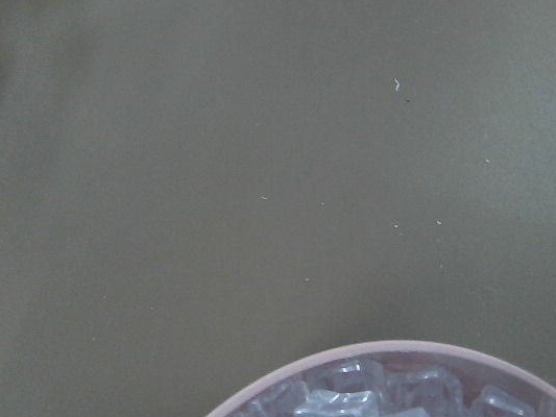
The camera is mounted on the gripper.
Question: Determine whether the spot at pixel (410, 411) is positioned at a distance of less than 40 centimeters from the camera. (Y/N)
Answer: Y

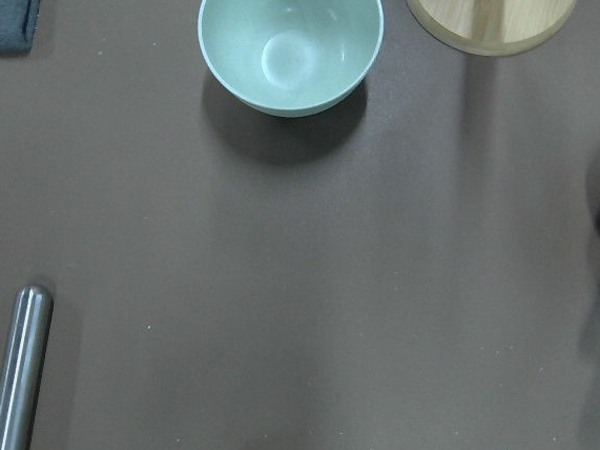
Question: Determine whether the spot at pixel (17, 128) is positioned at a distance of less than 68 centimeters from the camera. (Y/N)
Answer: Y

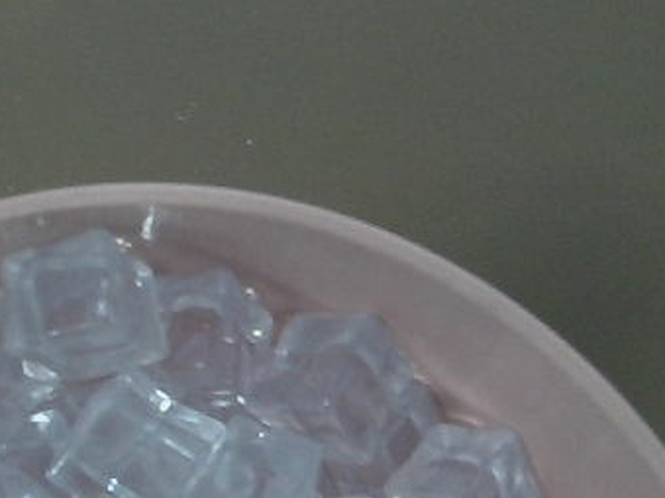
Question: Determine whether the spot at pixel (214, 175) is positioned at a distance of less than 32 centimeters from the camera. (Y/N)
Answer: Y

